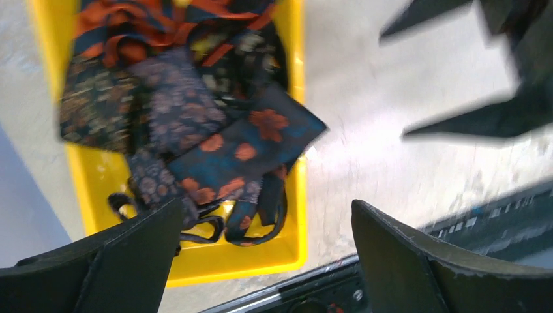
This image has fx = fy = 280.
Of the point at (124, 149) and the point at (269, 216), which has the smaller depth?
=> It looks like the point at (124, 149) is nearer.
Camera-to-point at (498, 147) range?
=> It's 439 millimeters away.
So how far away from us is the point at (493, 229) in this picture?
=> That's 475 millimeters.
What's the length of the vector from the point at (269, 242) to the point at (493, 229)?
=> roughly 390 millimeters
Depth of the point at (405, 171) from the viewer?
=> 422 millimeters or so.
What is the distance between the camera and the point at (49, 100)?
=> 320 millimeters or so.
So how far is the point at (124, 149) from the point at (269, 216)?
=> Close to 170 millimeters.
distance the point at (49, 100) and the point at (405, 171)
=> Looks like 473 millimeters.
